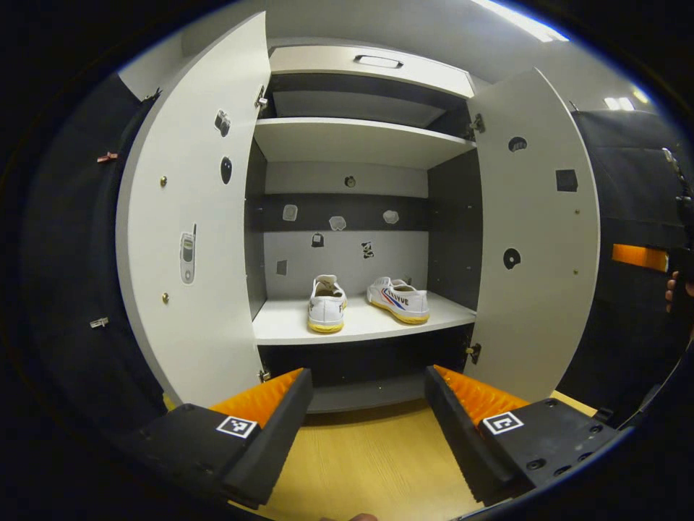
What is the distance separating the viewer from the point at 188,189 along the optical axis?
16.6cm

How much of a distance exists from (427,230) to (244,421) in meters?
0.713

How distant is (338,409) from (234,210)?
1.491 ft

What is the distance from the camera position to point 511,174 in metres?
0.314

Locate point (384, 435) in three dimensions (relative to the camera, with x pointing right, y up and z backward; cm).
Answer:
(7.8, -46.4, -38.6)

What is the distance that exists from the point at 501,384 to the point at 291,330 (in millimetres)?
425

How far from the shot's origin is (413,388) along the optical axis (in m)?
0.434

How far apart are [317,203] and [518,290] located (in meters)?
0.534

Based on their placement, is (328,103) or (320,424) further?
(328,103)

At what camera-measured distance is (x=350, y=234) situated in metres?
0.641

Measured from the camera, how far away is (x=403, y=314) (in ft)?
1.400

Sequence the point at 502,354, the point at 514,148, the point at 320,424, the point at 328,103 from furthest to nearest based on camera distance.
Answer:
the point at 328,103 > the point at 320,424 > the point at 502,354 > the point at 514,148

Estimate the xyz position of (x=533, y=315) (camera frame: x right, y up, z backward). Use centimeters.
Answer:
(29.9, -10.2, -27.4)

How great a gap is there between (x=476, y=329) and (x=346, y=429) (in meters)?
0.408

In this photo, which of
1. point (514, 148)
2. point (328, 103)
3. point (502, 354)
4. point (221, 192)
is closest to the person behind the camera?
point (221, 192)

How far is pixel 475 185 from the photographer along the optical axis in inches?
17.21

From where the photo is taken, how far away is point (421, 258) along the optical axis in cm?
69.6

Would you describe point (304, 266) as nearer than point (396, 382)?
No

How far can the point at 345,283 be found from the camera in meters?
0.653

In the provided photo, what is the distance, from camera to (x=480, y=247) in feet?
1.421

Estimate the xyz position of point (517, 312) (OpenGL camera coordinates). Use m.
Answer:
(0.293, -0.104, -0.311)

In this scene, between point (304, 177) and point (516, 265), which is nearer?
point (516, 265)

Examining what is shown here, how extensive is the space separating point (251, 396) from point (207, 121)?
10.80 inches
